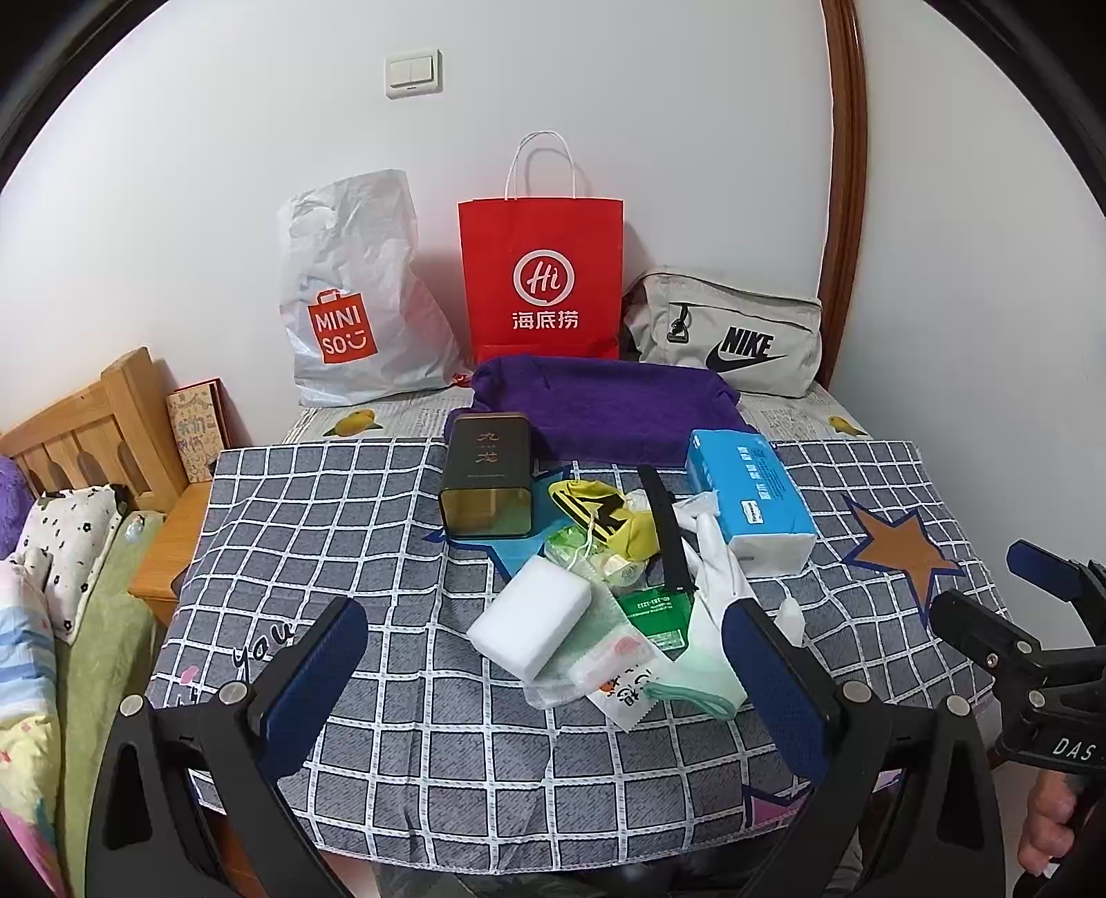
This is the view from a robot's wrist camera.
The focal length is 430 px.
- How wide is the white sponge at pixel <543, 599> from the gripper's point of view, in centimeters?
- The true width of the white sponge at pixel <543, 599> is 5.4 cm.
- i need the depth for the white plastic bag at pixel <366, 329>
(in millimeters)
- From the lens, the white plastic bag at pixel <366, 329> is about 491 mm away.
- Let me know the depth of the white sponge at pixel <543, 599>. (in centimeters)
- In camera coordinates, the white sponge at pixel <543, 599> has a depth of 28.3 cm.
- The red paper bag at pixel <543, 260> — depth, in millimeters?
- The red paper bag at pixel <543, 260> appears at a camera distance of 536 mm.
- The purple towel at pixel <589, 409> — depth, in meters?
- Relative to the camera, the purple towel at pixel <589, 409> sits at a depth of 0.556 m.
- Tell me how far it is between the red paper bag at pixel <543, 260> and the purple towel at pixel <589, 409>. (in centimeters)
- In the real scene, the red paper bag at pixel <543, 260> and the purple towel at pixel <589, 409> are separated by 22.3 cm, point to point.
